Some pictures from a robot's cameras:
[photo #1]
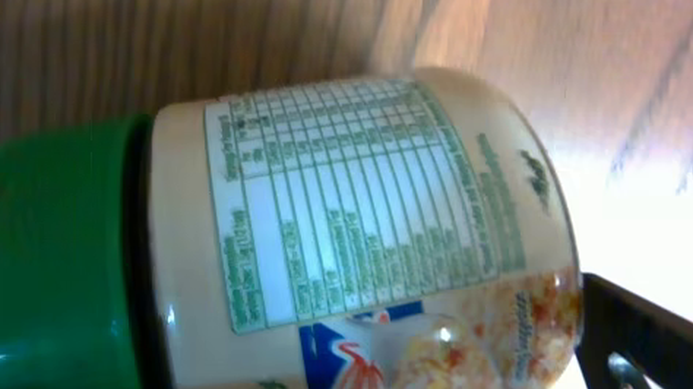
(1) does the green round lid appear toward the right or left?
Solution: left
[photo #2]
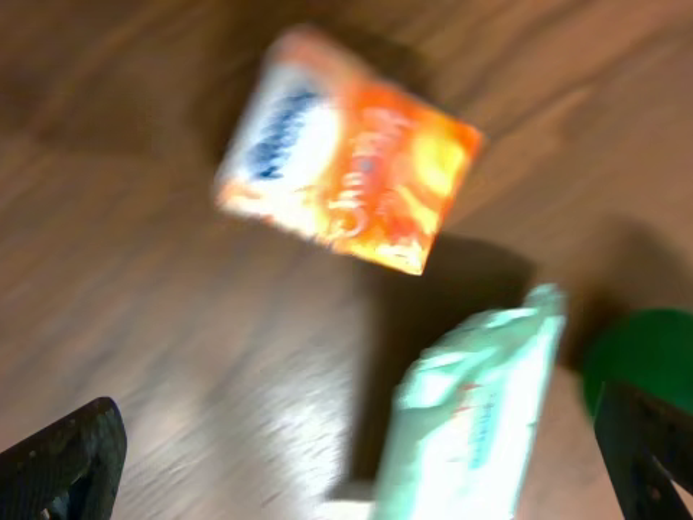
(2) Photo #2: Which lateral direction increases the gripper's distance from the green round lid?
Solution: left
